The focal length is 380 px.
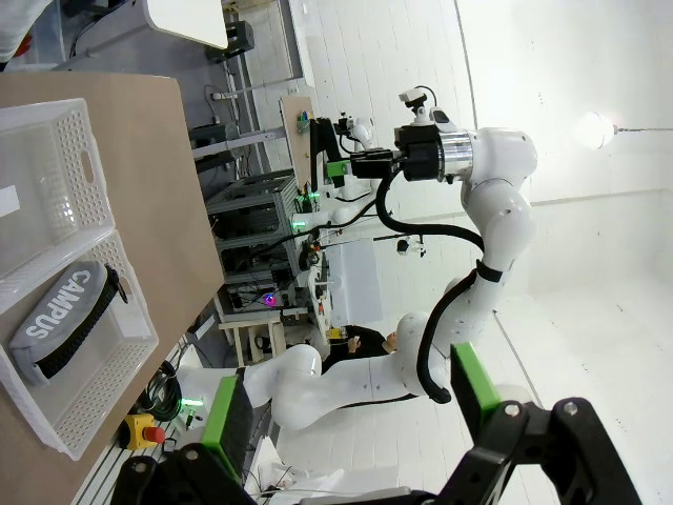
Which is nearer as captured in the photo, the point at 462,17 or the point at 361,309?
the point at 361,309

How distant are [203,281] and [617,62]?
4680 mm

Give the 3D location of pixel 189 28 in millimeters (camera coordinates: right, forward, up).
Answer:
(-444, 939, 686)

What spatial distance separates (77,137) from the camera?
464 millimetres

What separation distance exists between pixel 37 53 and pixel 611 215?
536.8 centimetres

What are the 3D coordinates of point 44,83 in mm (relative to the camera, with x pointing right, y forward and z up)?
(-463, 427, 275)

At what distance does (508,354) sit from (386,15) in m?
3.590

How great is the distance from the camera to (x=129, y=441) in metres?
0.669

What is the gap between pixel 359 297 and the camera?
2556 mm

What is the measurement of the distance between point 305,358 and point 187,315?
0.302m

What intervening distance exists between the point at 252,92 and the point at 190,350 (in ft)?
11.114

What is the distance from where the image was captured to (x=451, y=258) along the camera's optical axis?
4143 mm

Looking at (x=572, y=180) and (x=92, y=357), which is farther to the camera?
(x=572, y=180)

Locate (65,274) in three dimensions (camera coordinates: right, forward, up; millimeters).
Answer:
(-407, 469, -23)

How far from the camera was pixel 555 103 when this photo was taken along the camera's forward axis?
340.3cm

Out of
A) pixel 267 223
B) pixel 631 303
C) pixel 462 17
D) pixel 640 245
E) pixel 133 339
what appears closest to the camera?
pixel 133 339

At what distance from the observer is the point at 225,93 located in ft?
10.569

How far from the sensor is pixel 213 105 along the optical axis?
3.086m

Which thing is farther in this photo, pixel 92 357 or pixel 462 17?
pixel 462 17

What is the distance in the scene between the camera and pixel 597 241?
3966 mm

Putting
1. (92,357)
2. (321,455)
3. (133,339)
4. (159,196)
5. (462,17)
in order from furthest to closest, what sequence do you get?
(462,17), (321,455), (159,196), (133,339), (92,357)

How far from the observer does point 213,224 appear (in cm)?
270.3

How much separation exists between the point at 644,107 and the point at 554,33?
145.3 cm
